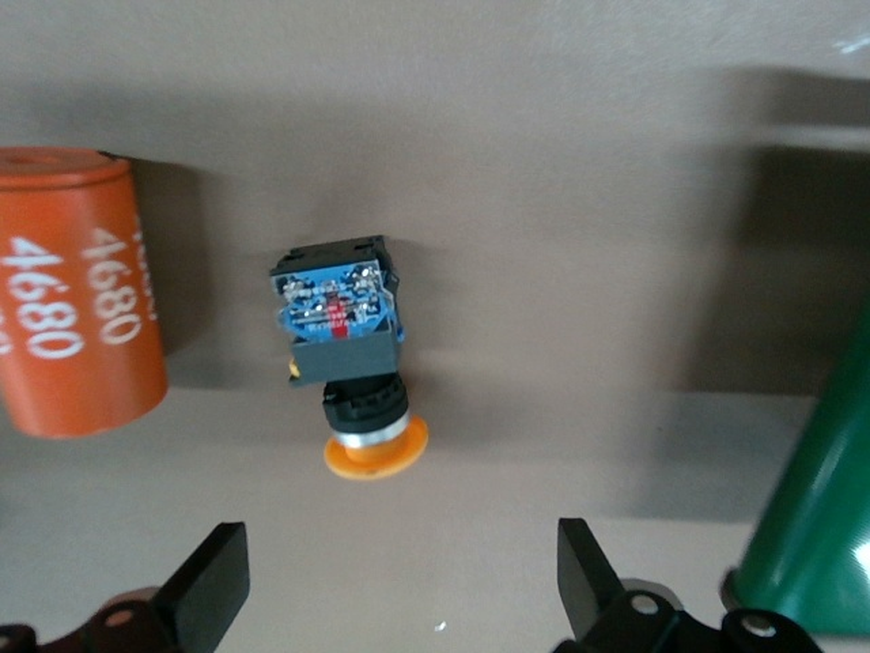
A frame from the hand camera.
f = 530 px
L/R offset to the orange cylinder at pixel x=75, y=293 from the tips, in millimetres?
Approximately 90 millimetres to the left.
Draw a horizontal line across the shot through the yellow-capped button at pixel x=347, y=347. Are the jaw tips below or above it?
The jaw tips appear below the yellow-capped button at pixel x=347, y=347 in the shot.
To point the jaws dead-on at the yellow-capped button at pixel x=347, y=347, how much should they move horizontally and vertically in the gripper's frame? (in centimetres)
You'd move 1.9 centimetres to the left and 5.7 centimetres up.
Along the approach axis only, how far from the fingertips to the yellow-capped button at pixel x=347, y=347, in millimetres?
Roughly 6 millimetres ahead of the tips.
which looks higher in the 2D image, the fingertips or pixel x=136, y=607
In the 2D image, the fingertips appear higher than pixel x=136, y=607.
